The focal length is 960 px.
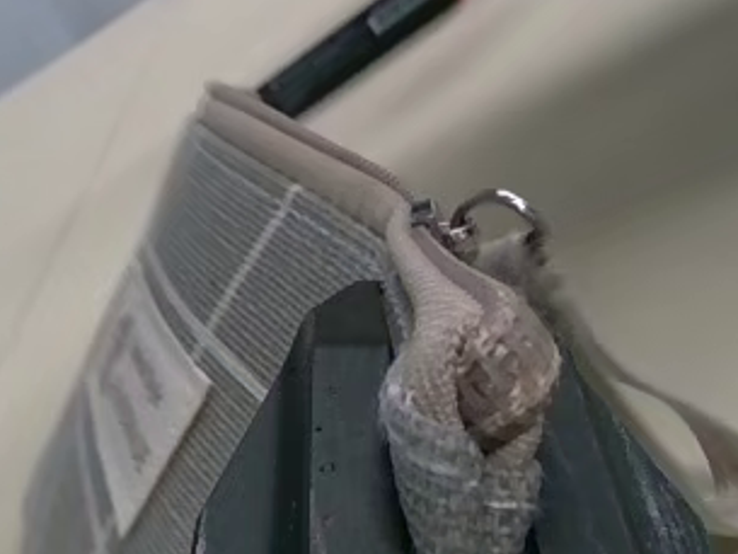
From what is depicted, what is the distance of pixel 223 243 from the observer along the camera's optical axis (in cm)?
14.8

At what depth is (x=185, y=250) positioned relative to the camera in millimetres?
163

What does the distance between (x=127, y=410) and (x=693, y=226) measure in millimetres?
116

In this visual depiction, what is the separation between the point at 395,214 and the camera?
0.339 feet

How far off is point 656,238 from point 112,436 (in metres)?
0.115

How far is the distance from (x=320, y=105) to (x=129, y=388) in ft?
0.680

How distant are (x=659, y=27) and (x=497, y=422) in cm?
21.7

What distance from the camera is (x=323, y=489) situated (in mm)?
64

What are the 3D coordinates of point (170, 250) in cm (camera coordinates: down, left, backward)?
(-0.5, 3.5, -16.9)

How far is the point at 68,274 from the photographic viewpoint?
0.395 metres

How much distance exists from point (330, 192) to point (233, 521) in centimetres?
6.1

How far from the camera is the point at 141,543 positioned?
159 mm

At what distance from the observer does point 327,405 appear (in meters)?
0.071

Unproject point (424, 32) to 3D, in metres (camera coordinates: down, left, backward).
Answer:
(-0.091, -0.020, -0.356)

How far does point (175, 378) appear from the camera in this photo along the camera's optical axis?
155 mm

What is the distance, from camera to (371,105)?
335 millimetres

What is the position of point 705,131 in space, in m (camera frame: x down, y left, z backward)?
(-0.032, -0.074, -0.215)
